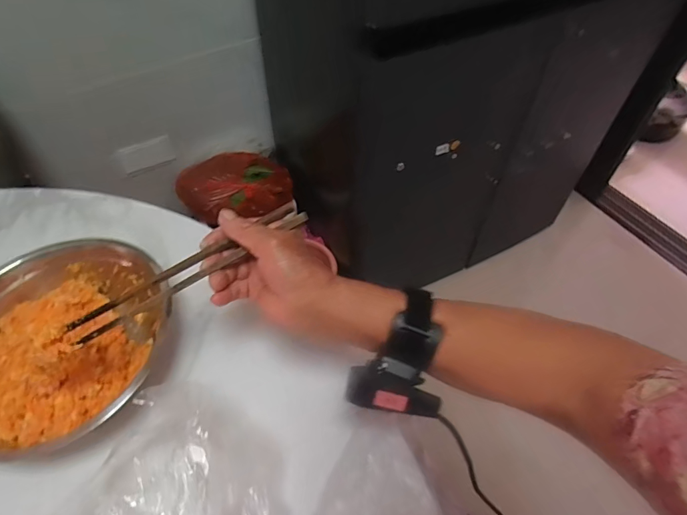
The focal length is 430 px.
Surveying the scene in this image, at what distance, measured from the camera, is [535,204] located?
1.57m

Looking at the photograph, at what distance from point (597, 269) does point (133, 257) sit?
1.67 meters

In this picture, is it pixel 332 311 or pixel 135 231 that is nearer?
pixel 332 311

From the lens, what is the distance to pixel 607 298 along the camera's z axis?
5.411 ft

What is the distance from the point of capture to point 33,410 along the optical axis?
1.220 ft

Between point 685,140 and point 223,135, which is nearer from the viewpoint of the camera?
point 223,135

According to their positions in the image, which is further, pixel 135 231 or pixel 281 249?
pixel 135 231

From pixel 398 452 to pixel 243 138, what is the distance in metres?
1.30

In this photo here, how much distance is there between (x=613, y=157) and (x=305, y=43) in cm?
112.2

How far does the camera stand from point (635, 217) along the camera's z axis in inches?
59.95

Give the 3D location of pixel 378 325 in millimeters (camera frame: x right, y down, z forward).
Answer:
(25, 51, 324)

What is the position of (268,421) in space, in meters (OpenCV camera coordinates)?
(-0.076, 0.163, 0.419)

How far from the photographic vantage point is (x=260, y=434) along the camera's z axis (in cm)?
41.1

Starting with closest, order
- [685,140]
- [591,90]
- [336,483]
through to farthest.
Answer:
1. [336,483]
2. [591,90]
3. [685,140]

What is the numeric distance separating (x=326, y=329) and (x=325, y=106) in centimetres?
112.7

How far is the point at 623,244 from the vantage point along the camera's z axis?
155.6 cm

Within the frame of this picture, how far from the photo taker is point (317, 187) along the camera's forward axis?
4.847 ft

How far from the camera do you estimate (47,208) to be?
1.958ft

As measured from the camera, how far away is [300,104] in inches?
53.84

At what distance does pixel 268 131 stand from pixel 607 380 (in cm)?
135.4

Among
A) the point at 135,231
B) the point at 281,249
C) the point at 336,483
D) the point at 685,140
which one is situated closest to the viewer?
the point at 281,249

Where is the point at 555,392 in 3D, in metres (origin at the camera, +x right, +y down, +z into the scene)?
(0.144, 0.093, 0.305)

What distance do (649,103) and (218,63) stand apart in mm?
1362
